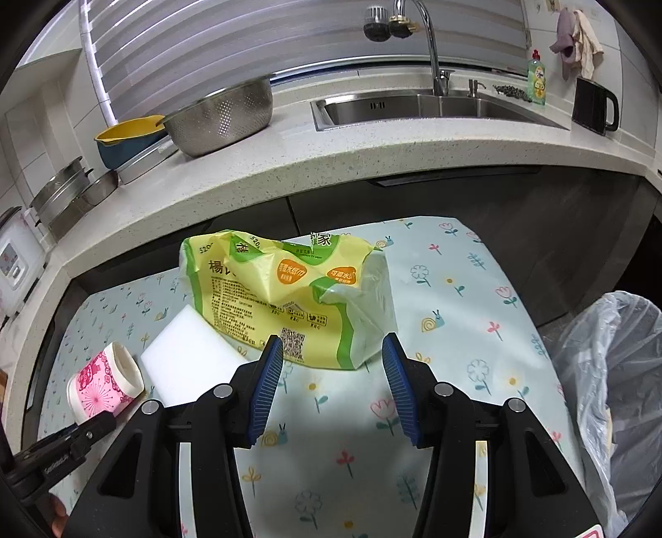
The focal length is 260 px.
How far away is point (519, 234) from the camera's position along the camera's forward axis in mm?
392

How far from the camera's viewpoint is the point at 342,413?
145 millimetres

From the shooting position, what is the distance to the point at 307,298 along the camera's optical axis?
12.9 cm

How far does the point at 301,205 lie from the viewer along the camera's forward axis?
31.9 centimetres

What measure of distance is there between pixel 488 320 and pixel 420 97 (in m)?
0.72

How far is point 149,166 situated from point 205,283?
0.62 metres

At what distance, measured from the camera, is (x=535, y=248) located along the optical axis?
42.4 cm

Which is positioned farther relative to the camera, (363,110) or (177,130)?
(363,110)

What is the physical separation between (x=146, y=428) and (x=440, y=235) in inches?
10.37

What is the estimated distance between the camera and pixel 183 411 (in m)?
0.07

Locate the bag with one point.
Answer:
(612, 372)

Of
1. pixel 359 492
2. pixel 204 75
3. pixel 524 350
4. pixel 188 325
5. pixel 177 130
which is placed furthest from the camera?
pixel 204 75

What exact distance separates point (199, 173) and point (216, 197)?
0.10 m

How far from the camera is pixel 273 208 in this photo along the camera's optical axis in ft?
1.05

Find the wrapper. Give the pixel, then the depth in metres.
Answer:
(286, 298), 0.130 metres

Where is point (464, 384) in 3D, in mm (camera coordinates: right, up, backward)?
(85, -68, -140)

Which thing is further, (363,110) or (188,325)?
(363,110)

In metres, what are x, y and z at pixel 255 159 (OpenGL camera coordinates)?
(-0.103, 0.158, -0.306)

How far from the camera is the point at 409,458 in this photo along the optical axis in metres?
0.12
